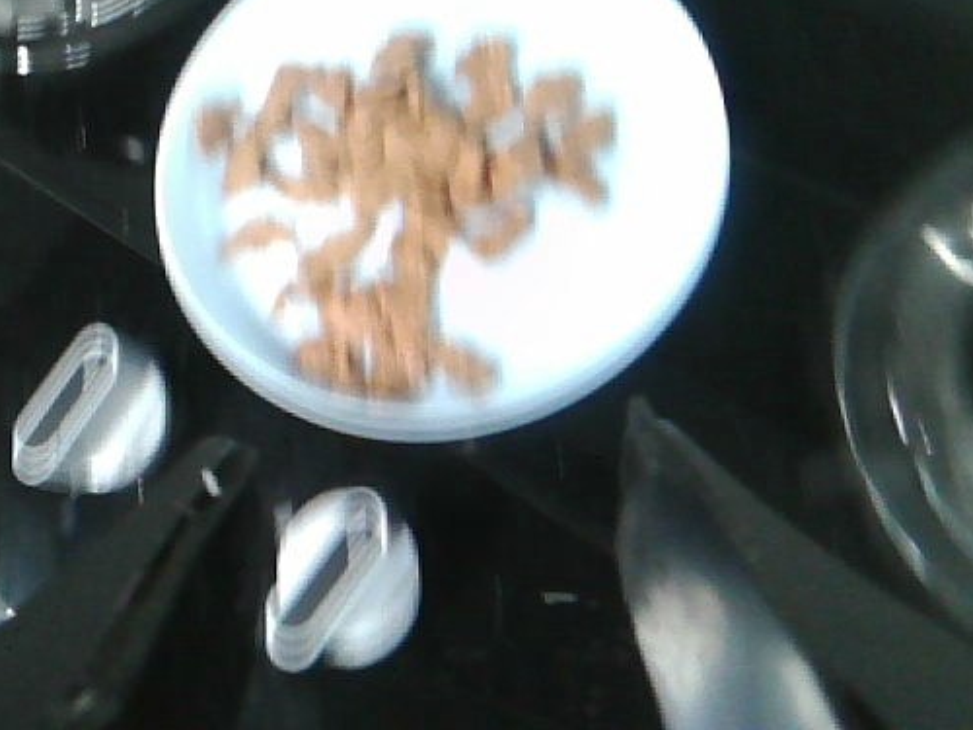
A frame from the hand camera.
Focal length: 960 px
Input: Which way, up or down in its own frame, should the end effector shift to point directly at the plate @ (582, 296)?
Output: It's down in the gripper's frame.
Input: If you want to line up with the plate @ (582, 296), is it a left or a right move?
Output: For the plate @ (582, 296), it's right.
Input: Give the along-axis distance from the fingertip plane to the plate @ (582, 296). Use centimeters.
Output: Still 17.5 centimeters.
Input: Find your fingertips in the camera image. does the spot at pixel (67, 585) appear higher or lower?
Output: In the camera image, the spot at pixel (67, 585) appears lower than the fingertips.
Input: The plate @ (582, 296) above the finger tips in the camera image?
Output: Yes.
